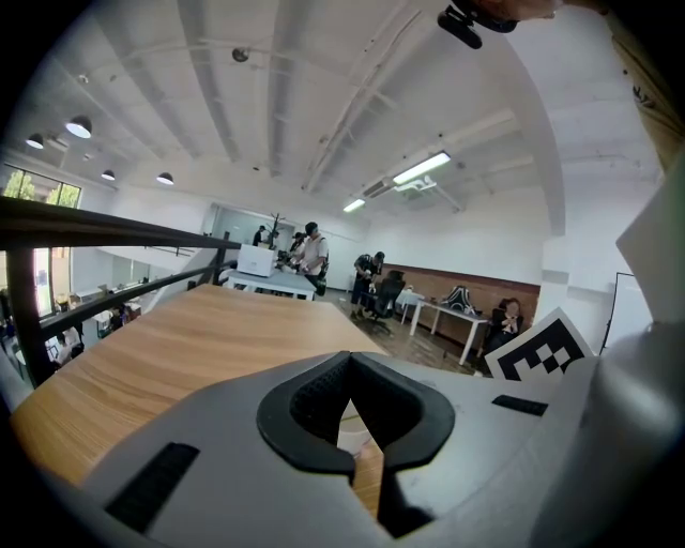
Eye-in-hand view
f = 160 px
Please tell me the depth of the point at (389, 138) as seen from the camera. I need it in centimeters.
Roughly 234.5 cm from the viewpoint.

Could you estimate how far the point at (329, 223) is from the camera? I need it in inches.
Estimated at 226.0 in.

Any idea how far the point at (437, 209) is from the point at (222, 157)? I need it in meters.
Best guess: 6.574 m.

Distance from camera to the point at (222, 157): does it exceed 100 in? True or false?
True.

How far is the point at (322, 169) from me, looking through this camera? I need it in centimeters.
Roughly 365.3 cm from the viewpoint.

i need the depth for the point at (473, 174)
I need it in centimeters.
Roughly 222.5 cm from the viewpoint.

